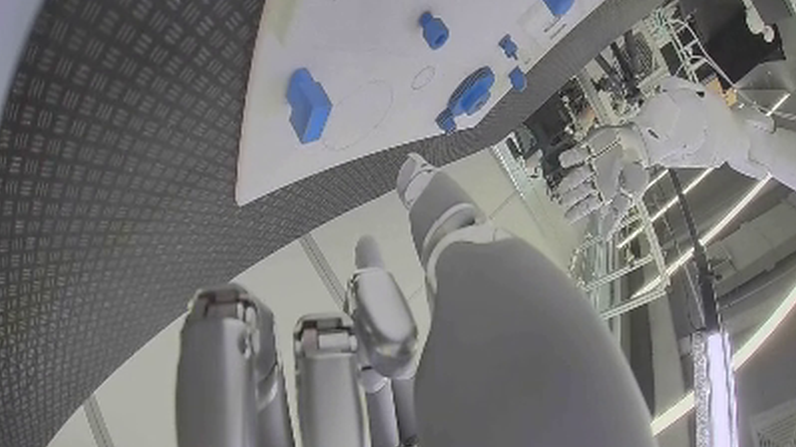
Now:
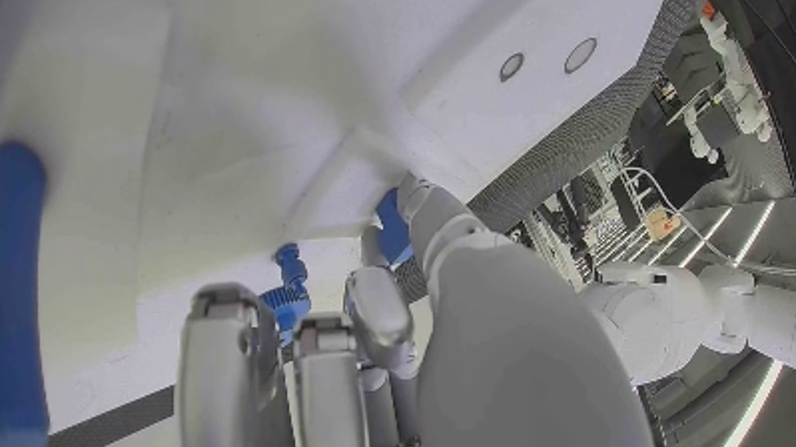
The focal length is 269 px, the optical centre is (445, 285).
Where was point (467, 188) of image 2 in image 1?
[572, 22]
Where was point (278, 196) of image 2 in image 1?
[521, 5]
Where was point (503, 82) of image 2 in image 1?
out of view
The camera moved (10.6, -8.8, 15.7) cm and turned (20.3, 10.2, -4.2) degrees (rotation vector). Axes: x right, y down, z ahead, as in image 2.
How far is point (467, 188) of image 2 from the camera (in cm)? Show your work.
Same point in image 1: (572, 22)
Lens distortion: too large to triangulate
Estimated depth ≈ 20.8 cm
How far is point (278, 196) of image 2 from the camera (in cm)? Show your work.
Same point in image 1: (521, 5)
Lens distortion: too large to triangulate
Estimated depth ≈ 9.2 cm
